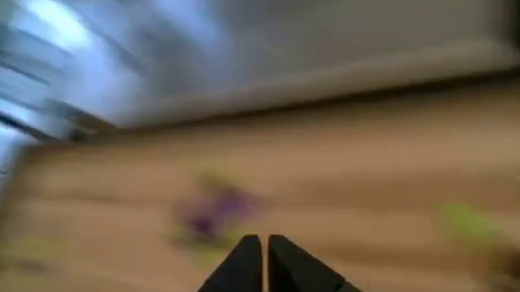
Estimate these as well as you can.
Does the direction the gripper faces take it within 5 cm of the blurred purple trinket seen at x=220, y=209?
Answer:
No
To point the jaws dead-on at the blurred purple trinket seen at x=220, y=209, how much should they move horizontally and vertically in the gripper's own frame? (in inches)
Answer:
0.9 in left; 3.6 in down
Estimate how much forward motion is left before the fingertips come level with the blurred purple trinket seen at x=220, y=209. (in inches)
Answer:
9.2 in
